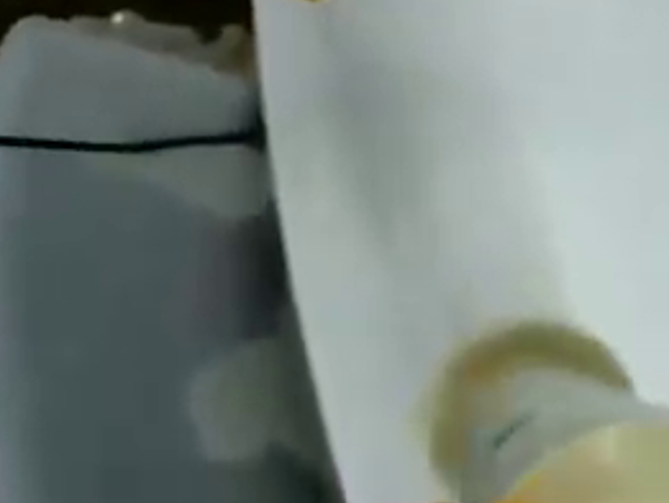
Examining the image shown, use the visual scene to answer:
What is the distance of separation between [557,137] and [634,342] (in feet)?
0.387

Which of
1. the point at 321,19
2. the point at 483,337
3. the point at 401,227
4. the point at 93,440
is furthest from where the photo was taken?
the point at 321,19

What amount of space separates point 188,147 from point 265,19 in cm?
11.2

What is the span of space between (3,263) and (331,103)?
20.5 centimetres

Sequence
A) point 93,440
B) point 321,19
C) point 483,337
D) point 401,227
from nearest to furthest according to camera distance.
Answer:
1. point 93,440
2. point 483,337
3. point 401,227
4. point 321,19

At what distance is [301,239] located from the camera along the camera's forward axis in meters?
0.312

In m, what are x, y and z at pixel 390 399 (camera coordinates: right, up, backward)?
(0.029, -0.078, -0.281)

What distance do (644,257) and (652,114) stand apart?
8.3 cm

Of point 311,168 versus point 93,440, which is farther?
point 311,168

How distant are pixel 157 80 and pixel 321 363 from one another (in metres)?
0.185

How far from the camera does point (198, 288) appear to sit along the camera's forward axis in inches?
11.81

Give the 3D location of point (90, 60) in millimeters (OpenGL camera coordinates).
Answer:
(-135, 100, -260)

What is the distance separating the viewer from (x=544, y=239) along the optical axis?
0.874 ft

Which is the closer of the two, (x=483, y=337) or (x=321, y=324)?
(x=483, y=337)

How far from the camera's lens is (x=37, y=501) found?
0.684ft

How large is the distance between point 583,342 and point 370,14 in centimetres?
23.5

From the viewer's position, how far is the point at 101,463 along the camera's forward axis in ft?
0.782

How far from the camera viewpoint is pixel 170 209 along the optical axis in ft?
0.965

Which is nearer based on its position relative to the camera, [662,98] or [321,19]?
[662,98]

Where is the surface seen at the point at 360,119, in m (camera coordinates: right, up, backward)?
(0.013, 0.077, -0.312)

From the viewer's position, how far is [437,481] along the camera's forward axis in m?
0.266

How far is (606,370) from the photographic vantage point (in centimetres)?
24.5

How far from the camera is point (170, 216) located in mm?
293
